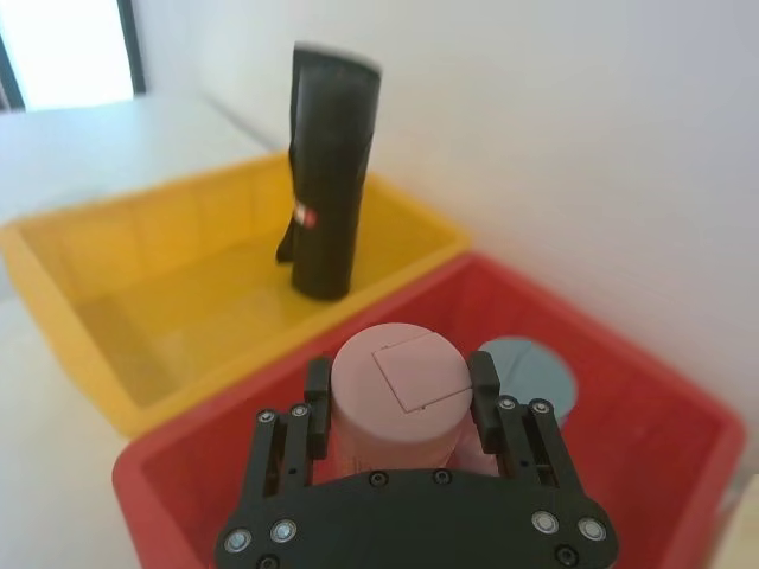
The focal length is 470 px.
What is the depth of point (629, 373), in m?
0.243
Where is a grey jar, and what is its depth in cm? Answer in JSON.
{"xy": [529, 370], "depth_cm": 20.3}
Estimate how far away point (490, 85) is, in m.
0.302
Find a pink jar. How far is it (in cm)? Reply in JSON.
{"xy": [395, 388], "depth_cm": 15.4}
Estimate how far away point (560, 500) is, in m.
0.106
